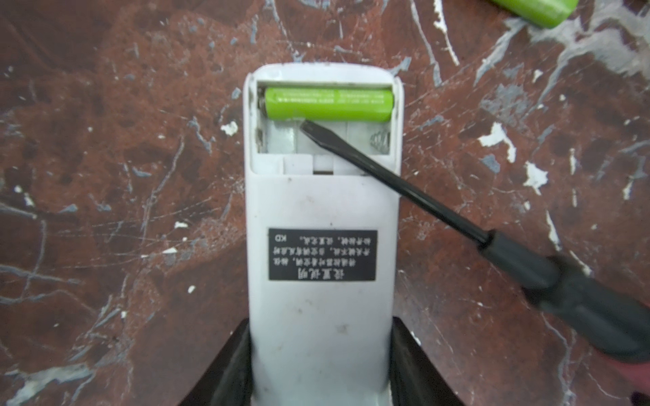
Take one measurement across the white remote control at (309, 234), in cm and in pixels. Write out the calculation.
Physical size ≈ 5.2 cm
Endpoints: (246, 234), (397, 234)
Size in the image = 397 - 246 = 151 px
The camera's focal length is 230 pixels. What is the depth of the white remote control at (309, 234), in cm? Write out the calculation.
Depth = focal length * physical size / size in the image = 230 * 5.2 / 151 = 7.9 cm
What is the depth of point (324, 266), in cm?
7.9
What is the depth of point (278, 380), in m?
0.083
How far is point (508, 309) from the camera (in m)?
0.101
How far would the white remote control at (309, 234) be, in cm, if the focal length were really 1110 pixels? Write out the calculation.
Depth = focal length * physical size / size in the image = 1110 * 5.2 / 151 = 38.2 cm
